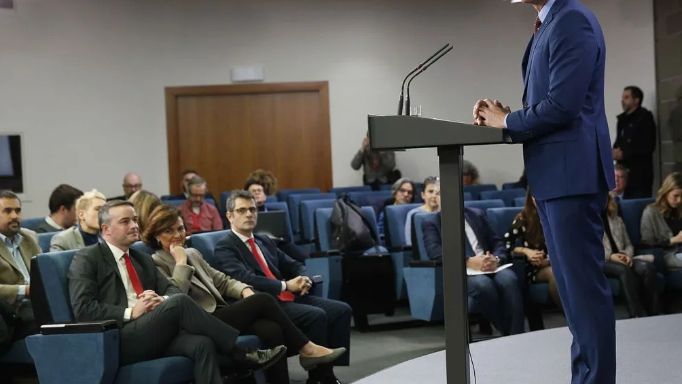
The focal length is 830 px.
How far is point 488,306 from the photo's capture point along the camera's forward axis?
460 centimetres

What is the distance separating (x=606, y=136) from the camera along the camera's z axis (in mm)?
2023

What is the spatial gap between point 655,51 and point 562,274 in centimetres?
809

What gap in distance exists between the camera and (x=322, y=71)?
32.9 feet

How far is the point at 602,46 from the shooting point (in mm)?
2016

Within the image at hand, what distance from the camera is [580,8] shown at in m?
1.98

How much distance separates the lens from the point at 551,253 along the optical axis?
209 centimetres

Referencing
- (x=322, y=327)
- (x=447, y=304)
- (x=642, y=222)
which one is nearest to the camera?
(x=447, y=304)

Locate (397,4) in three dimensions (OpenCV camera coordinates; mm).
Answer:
(688, -2303, 10134)

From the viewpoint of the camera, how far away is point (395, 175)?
9944 millimetres

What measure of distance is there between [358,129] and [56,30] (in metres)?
3.65

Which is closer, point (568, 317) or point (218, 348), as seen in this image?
point (568, 317)

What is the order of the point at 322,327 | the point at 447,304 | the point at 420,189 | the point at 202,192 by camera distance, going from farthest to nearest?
the point at 420,189 → the point at 202,192 → the point at 322,327 → the point at 447,304

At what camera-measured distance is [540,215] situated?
6.96ft

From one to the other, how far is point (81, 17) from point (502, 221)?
6.02 m

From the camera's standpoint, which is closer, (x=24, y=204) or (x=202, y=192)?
(x=202, y=192)

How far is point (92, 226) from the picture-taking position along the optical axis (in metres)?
4.54

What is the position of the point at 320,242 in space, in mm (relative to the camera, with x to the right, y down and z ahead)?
(-143, 352, 5713)

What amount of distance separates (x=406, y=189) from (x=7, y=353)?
3.71 m

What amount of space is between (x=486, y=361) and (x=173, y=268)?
5.19ft

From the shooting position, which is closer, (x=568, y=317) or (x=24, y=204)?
(x=568, y=317)

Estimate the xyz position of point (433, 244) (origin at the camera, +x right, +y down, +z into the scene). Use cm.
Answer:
(54, 31, 489)

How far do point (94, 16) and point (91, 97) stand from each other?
91 centimetres
